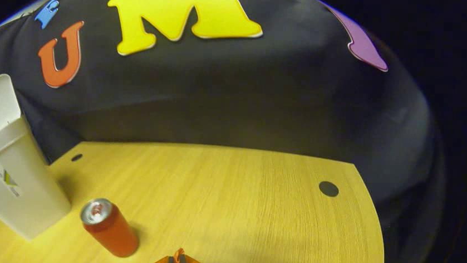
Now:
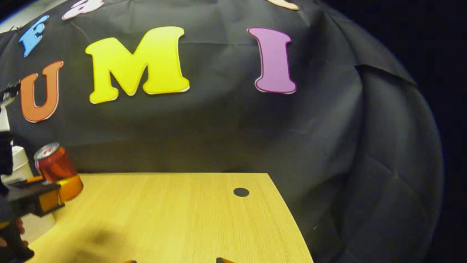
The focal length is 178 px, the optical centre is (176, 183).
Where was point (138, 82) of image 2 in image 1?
[183, 24]
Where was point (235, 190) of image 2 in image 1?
[320, 186]
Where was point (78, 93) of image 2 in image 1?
[104, 48]
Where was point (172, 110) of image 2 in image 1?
[239, 59]
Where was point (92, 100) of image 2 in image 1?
[120, 51]
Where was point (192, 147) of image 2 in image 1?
[267, 116]
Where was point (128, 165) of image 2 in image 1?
[175, 135]
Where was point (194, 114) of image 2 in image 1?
[272, 68]
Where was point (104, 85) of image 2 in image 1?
[135, 32]
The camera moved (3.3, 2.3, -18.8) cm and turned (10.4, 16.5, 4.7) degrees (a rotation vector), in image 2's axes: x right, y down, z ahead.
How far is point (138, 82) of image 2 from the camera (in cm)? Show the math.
Same point in image 1: (183, 24)
Lens distortion: too large to triangulate
Depth by eye ≈ 47.8 cm
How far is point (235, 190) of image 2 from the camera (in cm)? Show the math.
Same point in image 1: (320, 186)
Lens distortion: too large to triangulate
Depth by eye ≈ 58.5 cm
